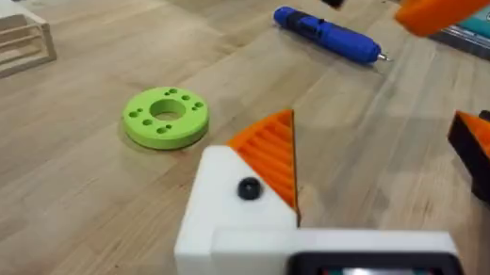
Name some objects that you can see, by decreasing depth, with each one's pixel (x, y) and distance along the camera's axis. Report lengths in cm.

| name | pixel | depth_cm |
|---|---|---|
| blue electric screwdriver | [357, 47] | 57.4 |
| green round disc | [165, 118] | 39.4 |

